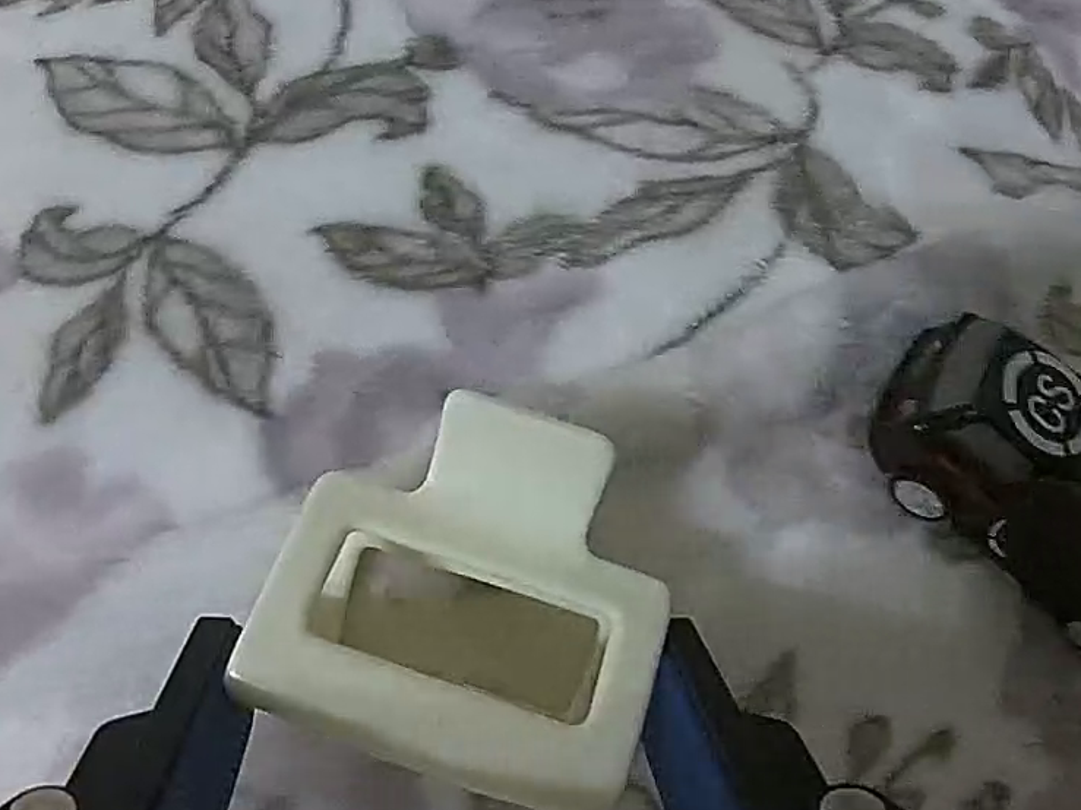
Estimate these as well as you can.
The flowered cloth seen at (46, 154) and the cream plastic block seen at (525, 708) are 15.1 cm apart.
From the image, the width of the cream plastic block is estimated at 5.0 cm.
